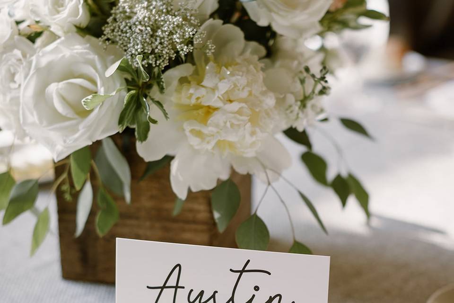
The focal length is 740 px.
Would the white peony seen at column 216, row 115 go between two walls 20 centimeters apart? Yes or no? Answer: yes
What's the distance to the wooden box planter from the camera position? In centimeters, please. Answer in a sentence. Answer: The estimated depth of the wooden box planter from the camera is 56.1 centimeters.
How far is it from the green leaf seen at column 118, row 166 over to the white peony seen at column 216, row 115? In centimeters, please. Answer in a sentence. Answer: The real-world distance between the green leaf seen at column 118, row 166 and the white peony seen at column 216, row 115 is approximately 9.8 centimeters.
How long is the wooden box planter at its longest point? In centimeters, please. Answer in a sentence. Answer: The estimated length of the wooden box planter is 14.8 centimeters.
